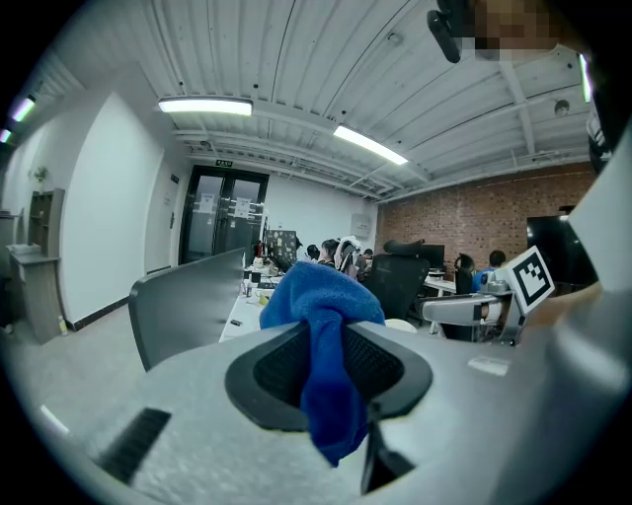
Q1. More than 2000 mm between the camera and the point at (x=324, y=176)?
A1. yes

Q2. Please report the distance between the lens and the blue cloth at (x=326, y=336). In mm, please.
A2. I'd say 88 mm.

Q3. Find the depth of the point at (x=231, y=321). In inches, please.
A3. Roughly 17.5 in from the viewpoint.

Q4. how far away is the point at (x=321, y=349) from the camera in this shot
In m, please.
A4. It's about 0.087 m away.

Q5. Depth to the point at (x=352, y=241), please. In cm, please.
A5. Roughly 173.4 cm from the viewpoint.

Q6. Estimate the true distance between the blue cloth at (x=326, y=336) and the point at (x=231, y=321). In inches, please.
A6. The distance is about 20.1 in.

